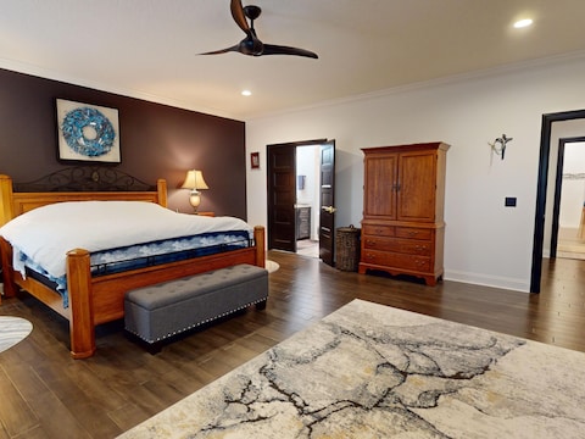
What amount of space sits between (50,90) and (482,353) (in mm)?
5390

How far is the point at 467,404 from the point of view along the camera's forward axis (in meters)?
1.89

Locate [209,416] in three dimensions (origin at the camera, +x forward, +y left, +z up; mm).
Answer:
(1785, 460, -1085)

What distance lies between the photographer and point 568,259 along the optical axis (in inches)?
225

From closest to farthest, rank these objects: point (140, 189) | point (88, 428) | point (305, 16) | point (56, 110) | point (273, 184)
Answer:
1. point (88, 428)
2. point (305, 16)
3. point (56, 110)
4. point (140, 189)
5. point (273, 184)

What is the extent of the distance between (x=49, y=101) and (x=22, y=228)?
5.99 feet

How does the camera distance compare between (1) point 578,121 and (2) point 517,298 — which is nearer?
(2) point 517,298

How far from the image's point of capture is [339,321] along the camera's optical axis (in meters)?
3.05

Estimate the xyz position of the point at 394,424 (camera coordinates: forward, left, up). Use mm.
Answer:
(1717, -539, -1088)

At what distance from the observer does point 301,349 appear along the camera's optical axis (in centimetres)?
253

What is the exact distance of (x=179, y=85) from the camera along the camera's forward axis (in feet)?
15.0

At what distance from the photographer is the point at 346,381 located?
2.11 meters

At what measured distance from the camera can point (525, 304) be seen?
354 centimetres

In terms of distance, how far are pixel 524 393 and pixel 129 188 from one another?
5050mm

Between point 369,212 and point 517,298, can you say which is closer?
point 517,298

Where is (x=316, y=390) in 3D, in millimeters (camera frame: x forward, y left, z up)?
(2012, -148, -1063)

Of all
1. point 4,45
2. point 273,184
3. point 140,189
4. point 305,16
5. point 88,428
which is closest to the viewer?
point 88,428

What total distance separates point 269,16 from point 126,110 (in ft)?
10.1

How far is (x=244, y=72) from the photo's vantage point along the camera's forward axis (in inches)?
158

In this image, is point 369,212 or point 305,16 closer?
point 305,16

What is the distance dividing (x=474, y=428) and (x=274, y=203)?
5097 mm

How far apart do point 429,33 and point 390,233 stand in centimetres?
241

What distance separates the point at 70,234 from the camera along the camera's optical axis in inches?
102
